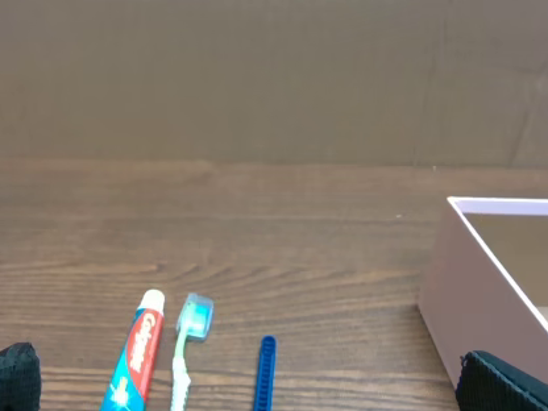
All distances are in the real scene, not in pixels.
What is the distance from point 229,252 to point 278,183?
0.166 m

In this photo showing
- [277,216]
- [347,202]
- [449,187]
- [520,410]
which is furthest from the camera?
[449,187]

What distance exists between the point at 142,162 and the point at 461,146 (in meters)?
0.455

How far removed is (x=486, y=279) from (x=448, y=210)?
0.066m

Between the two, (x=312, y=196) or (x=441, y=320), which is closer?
(x=441, y=320)

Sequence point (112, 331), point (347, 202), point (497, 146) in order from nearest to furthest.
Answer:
point (112, 331)
point (347, 202)
point (497, 146)

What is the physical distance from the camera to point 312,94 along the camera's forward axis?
57.6 centimetres

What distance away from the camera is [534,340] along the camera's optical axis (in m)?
0.222

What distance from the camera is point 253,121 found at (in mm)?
591

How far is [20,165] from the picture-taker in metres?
0.577

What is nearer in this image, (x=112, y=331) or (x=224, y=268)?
(x=112, y=331)

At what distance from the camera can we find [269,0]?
0.516 metres

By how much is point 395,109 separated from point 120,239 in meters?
0.395

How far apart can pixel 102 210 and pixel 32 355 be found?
0.421 m

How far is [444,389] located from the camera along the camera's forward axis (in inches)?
11.56

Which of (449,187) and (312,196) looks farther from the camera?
(449,187)

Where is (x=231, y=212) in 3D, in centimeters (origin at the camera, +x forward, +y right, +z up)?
(49.1, -5.0, -0.8)

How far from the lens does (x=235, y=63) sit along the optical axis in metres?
0.551

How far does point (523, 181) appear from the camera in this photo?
1.972ft

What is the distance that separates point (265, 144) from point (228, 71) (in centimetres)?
11.1

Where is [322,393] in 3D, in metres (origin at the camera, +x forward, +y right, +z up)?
(0.285, 0.032, -0.126)

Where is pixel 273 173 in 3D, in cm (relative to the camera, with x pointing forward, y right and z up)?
(59.1, -0.2, 4.4)

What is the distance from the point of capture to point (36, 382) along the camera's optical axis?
0.091 m
